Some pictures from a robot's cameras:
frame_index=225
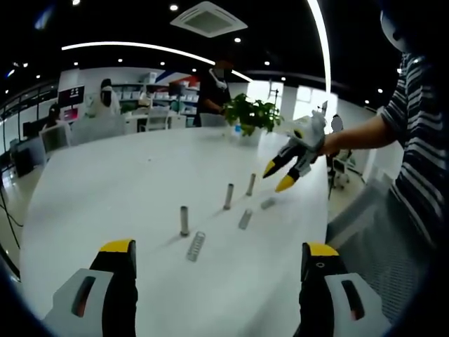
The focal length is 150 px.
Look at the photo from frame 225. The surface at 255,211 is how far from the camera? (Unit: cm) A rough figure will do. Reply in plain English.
The estimated depth of the surface at 255,211 from the camera is 32 centimeters.

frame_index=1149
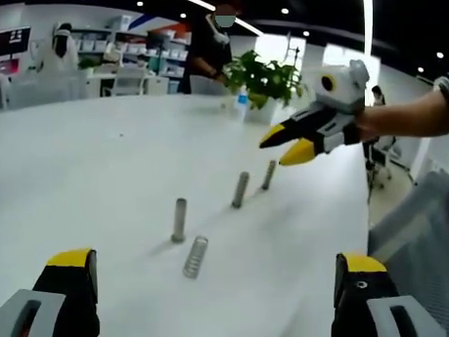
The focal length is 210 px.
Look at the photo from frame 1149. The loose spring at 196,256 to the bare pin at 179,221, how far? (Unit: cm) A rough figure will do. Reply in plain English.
In the real scene, the loose spring at 196,256 and the bare pin at 179,221 are separated by 4 centimeters, point to point.

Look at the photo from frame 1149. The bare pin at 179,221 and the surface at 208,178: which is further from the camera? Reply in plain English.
Seen from the camera, of the bare pin at 179,221 and the surface at 208,178 the further one is the surface at 208,178.

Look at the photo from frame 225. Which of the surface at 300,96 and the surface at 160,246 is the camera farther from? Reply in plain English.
Between the surface at 300,96 and the surface at 160,246, the one lying at greater depth is the surface at 300,96.

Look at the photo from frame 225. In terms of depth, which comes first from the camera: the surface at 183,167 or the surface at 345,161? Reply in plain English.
From the camera's viewpoint, the closer of the surface at 183,167 and the surface at 345,161 is the surface at 183,167.

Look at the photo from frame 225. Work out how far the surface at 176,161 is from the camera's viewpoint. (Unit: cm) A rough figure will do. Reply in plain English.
The image puts the surface at 176,161 at a depth of 52 centimeters.

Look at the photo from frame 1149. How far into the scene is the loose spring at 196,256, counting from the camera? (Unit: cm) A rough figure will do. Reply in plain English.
From the lens, the loose spring at 196,256 is about 21 centimeters away.

